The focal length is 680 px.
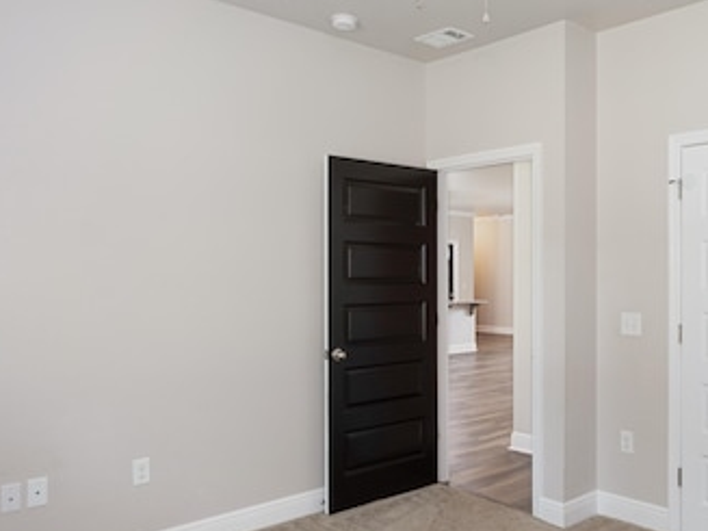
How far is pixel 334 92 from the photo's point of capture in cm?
421

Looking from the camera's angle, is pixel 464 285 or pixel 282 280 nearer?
pixel 282 280

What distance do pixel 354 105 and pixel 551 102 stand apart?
48.7 inches

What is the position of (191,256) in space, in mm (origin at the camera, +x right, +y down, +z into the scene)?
(-804, -43, 3715)

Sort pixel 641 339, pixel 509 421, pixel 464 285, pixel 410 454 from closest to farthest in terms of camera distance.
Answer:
pixel 641 339 → pixel 410 454 → pixel 509 421 → pixel 464 285

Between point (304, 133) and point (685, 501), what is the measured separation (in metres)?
2.97

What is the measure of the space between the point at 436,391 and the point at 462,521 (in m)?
0.95

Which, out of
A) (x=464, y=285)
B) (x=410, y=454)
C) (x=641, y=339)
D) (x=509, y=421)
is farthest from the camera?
(x=464, y=285)

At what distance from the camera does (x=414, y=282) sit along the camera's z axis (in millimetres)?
4398

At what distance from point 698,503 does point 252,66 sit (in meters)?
3.38

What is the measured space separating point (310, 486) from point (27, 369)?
1.65 metres

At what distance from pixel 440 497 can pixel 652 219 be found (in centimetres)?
215

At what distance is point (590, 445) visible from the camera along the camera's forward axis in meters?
3.79

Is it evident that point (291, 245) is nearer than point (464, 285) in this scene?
Yes

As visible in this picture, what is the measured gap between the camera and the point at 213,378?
12.4 ft

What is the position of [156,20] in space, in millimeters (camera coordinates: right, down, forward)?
(-944, -1216, 3626)

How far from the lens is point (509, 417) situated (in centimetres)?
642

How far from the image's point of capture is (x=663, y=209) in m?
3.48

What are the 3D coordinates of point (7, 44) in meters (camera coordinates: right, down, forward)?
(-1.45, -0.95, 3.26)

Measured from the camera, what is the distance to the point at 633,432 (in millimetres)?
3625

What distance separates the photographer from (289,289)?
13.3 ft

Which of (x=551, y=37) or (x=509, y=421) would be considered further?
(x=509, y=421)

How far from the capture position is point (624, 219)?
368cm
